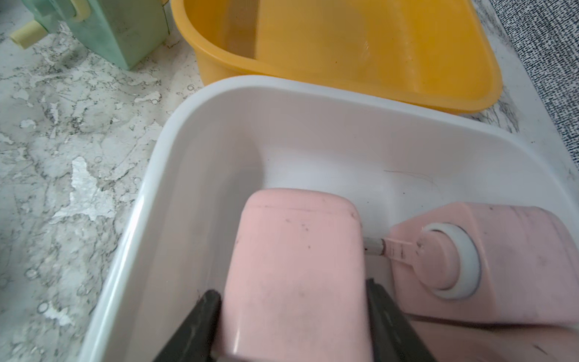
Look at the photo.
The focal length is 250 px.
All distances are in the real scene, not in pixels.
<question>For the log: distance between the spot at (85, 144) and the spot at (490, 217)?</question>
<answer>~10.4 in</answer>
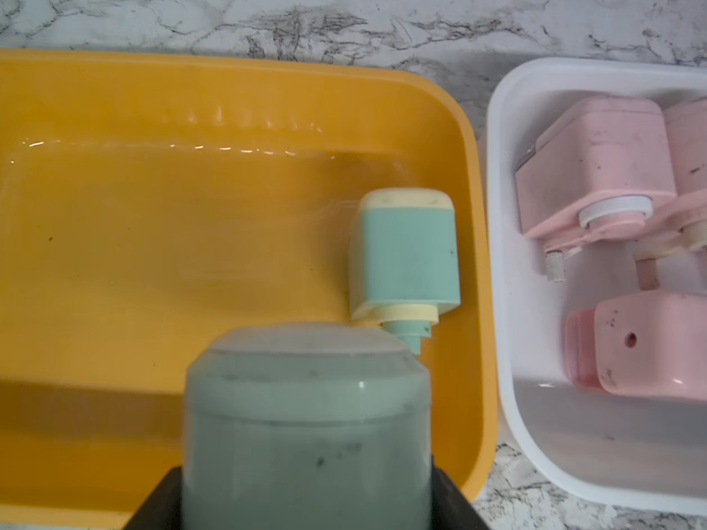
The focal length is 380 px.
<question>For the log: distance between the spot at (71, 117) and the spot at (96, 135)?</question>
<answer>~0.7 in</answer>
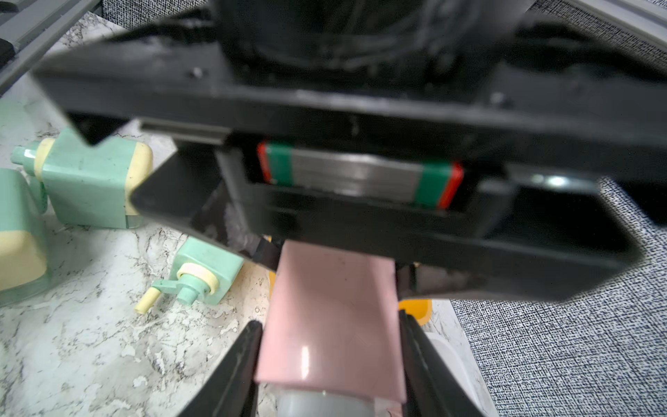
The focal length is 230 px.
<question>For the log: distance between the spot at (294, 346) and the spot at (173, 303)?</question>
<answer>~9.1 in</answer>
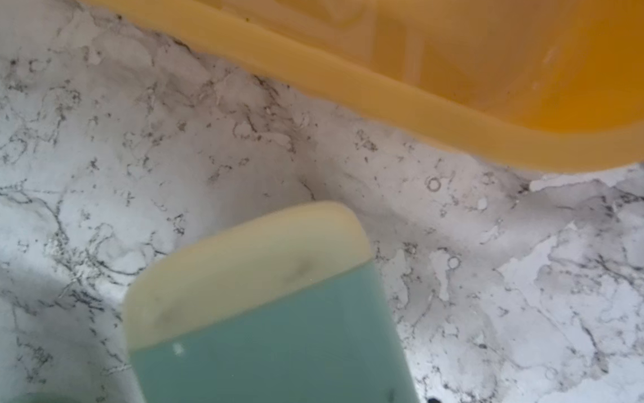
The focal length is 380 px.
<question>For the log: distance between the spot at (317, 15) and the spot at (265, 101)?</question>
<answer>~1.5 in</answer>
